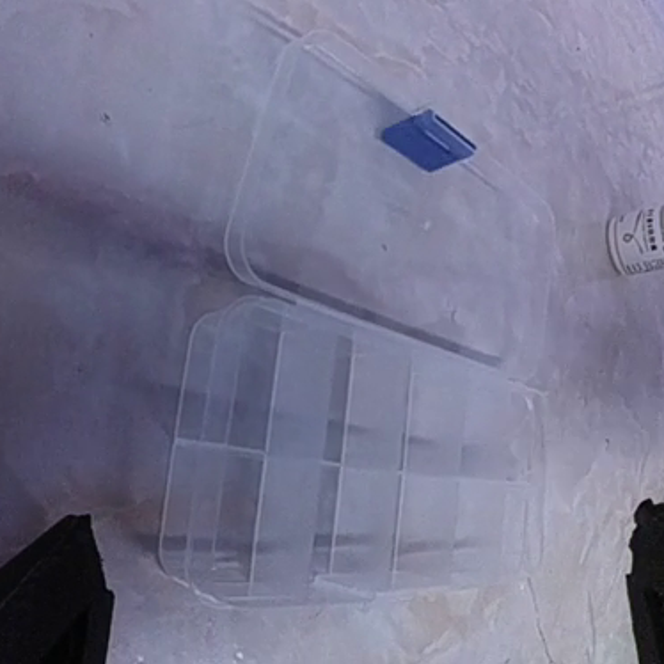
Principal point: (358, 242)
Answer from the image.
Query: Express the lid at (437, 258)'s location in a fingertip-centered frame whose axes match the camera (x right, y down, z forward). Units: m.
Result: (0.024, -0.045, 0.111)
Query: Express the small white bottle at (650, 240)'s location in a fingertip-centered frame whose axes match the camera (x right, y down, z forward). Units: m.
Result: (0.152, -0.052, 0.212)
